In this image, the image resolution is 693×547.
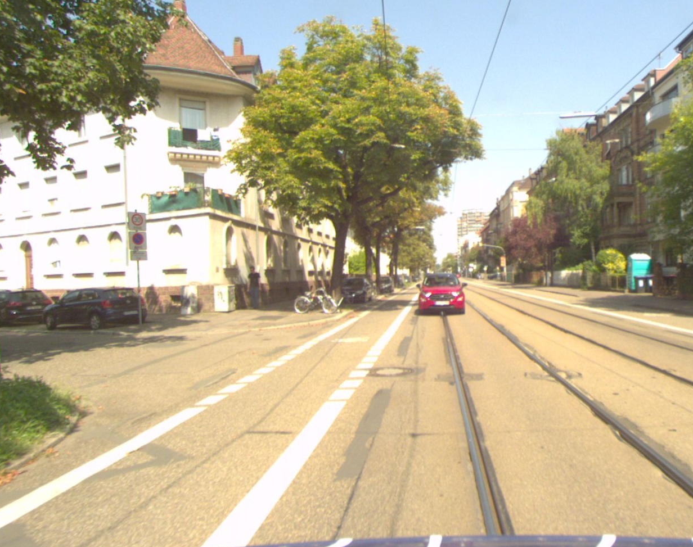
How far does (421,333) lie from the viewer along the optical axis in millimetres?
14167

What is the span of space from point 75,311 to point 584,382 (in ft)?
56.2

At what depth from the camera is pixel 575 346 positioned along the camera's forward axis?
36.7 ft

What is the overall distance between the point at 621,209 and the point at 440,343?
1565 inches

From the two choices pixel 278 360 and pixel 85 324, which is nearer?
pixel 278 360

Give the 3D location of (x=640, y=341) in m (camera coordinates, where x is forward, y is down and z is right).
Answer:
(11.48, 1.67, 7.26)

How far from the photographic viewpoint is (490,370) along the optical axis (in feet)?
29.5

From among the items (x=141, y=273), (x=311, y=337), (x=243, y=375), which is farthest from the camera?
(x=141, y=273)

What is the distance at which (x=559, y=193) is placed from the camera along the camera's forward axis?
3948 cm

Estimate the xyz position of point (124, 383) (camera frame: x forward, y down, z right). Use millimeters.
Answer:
(9808, 1927, -3746)

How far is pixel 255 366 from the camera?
35.1 feet

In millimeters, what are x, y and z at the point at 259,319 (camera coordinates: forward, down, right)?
(20100, 1716, -3006)

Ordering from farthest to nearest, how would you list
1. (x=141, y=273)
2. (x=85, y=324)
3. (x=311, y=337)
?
1. (x=141, y=273)
2. (x=85, y=324)
3. (x=311, y=337)

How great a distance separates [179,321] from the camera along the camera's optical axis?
20.0 metres

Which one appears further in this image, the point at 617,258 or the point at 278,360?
the point at 617,258

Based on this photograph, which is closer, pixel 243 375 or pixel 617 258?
pixel 243 375

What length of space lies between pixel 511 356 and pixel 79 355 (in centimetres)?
1019

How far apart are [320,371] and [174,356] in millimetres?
4414

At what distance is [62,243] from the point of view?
27.2 metres

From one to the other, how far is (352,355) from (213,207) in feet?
41.8

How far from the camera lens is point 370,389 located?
25.1 feet

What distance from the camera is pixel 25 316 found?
22171 millimetres

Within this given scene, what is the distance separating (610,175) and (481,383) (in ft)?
131
